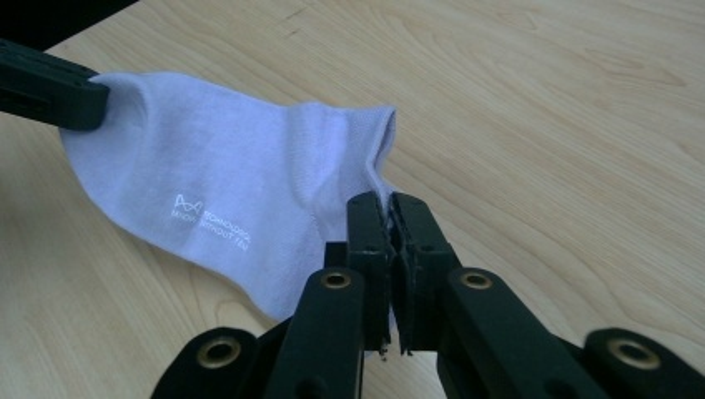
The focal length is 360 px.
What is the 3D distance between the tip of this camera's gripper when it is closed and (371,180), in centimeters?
1.4

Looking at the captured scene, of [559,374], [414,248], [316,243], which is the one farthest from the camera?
[316,243]

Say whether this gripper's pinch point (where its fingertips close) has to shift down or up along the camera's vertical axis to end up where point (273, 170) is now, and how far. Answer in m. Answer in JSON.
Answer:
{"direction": "up", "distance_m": 0.019}

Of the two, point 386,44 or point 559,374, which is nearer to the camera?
point 559,374

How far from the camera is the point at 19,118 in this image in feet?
0.883

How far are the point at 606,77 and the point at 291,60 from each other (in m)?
0.214

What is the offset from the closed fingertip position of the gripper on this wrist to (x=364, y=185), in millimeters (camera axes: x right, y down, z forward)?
(-4, -11, 9)

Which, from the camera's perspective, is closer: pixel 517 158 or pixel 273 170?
pixel 273 170

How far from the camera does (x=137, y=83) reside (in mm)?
161

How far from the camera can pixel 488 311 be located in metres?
0.062

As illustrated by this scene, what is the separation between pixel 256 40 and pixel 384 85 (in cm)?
11.9

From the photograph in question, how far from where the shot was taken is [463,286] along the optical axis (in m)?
0.069

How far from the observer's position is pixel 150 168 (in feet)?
0.538

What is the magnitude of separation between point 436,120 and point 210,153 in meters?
0.135

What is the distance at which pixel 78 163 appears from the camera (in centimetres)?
16.6

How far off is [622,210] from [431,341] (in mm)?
161

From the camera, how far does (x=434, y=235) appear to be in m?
0.083

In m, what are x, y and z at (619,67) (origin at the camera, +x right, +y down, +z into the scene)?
(0.175, -0.086, 0.234)

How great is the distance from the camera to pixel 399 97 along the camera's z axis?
240 mm

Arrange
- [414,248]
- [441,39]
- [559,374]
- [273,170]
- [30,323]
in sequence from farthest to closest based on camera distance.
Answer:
[441,39] → [30,323] → [273,170] → [414,248] → [559,374]

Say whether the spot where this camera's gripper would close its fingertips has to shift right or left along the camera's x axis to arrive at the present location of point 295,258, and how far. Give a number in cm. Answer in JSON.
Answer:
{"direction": "left", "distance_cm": 3.0}

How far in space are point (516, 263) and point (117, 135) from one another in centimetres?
19.7

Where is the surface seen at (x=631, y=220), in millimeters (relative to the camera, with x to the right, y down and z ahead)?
(139, 11, 178)

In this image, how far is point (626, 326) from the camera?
15.3cm

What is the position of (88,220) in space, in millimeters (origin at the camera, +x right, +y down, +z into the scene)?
(-156, 13, 213)

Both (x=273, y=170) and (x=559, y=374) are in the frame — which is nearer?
(x=559, y=374)

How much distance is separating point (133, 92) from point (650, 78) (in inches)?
11.59
